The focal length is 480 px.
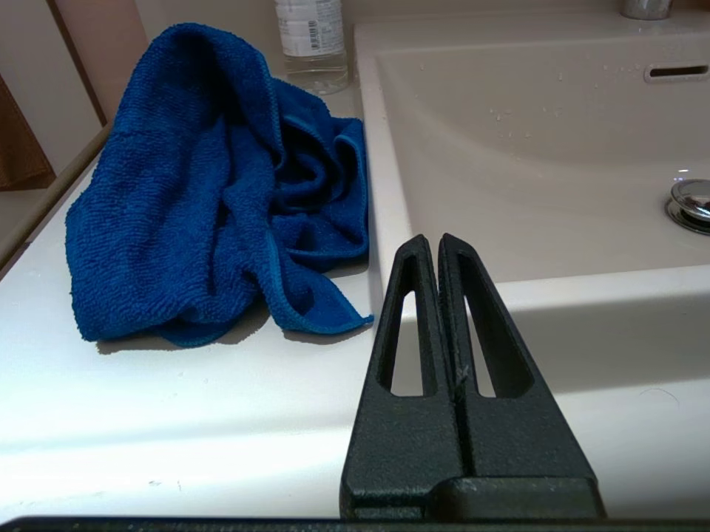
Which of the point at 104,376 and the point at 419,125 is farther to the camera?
the point at 419,125

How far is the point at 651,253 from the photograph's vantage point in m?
0.361

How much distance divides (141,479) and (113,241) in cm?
10.3

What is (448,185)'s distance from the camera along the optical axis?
1.331ft

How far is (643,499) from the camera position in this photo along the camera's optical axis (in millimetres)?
163

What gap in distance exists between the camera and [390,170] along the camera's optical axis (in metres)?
0.260

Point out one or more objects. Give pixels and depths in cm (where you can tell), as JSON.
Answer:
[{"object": "clear water bottle", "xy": [310, 41]}, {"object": "worktop", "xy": [140, 414], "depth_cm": 21.0}, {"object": "towel", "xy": [199, 193], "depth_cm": 25.7}, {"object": "sink basin", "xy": [583, 148], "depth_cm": 46.9}]

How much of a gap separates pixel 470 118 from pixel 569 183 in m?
0.116

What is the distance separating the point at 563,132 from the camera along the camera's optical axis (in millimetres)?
467

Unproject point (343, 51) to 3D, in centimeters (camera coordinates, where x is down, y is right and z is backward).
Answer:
(-22.4, -1.1, -50.5)

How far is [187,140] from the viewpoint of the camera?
0.268 meters

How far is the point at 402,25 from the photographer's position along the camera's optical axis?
519 millimetres

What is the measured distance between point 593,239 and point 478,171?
0.126m

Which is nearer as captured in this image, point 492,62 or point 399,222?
point 399,222

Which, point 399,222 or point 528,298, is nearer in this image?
point 528,298

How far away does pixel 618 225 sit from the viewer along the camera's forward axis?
400 mm

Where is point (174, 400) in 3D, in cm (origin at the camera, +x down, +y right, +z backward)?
(5.9, -7.8, -21.3)

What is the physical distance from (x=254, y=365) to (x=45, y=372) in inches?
3.87
